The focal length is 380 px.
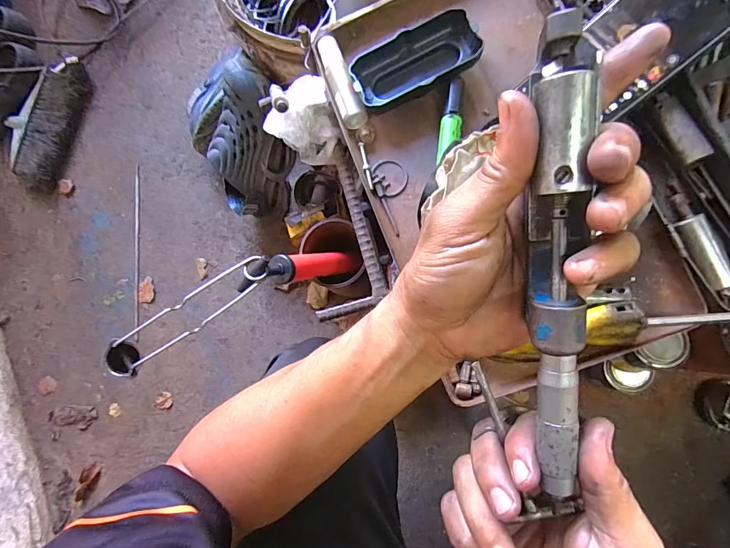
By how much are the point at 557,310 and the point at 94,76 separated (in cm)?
100.3

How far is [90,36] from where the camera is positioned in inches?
33.56

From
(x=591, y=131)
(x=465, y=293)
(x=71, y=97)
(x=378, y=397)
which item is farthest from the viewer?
(x=71, y=97)

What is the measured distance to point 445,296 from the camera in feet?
0.583

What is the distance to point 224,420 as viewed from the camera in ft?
0.893

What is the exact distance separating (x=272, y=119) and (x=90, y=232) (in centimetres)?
59.9

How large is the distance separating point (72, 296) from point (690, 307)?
0.947 metres

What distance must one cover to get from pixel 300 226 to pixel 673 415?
661 mm

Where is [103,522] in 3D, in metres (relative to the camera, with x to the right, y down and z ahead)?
(-0.150, 0.143, 0.215)

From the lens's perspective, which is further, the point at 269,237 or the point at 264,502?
the point at 269,237

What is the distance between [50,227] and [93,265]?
122 millimetres

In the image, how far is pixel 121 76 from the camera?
819mm

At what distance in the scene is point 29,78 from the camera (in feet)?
2.662

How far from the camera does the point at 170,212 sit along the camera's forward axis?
0.769 meters

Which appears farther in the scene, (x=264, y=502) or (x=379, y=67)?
(x=379, y=67)

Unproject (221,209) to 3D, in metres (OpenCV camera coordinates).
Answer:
(-0.277, -0.123, 0.755)

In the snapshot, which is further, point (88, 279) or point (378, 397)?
point (88, 279)

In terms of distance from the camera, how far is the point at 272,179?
0.607 meters

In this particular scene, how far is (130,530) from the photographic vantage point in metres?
0.207

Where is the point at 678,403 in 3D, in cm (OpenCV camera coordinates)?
(49.8, 20.7, 59.8)

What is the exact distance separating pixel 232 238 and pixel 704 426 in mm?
853

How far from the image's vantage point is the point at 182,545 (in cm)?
20.6

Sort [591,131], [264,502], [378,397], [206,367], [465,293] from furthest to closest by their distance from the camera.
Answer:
[206,367] > [264,502] > [378,397] > [465,293] > [591,131]
